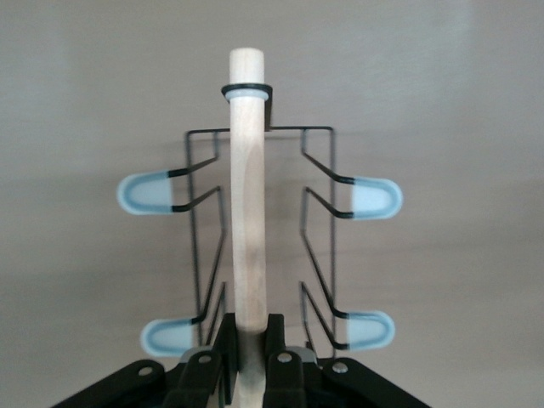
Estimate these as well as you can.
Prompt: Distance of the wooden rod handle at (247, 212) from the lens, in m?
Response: roughly 0.135 m

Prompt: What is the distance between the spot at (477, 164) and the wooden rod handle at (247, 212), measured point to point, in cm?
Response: roughly 35.6 cm

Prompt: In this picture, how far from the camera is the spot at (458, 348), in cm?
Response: roughly 44.7 cm

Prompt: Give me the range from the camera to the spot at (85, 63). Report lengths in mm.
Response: roughly 345 mm

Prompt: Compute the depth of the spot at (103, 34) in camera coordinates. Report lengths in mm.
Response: roughly 338 mm

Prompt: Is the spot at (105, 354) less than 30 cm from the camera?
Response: no

